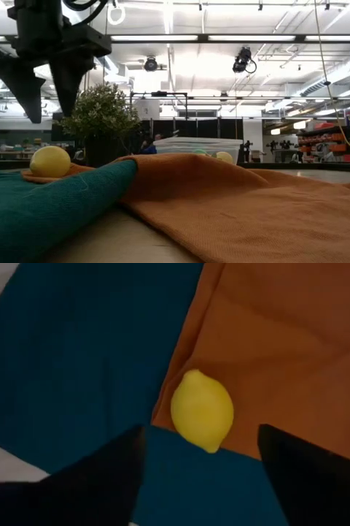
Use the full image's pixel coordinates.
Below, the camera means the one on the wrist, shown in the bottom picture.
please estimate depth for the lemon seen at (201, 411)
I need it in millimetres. 170
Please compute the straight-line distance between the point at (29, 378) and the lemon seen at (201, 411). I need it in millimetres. 130
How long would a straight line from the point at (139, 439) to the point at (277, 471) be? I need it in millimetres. 54
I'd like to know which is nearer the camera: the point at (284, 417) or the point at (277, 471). point at (277, 471)
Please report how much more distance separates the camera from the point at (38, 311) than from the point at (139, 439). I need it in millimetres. 75
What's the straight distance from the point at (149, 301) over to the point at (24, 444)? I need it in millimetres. 149
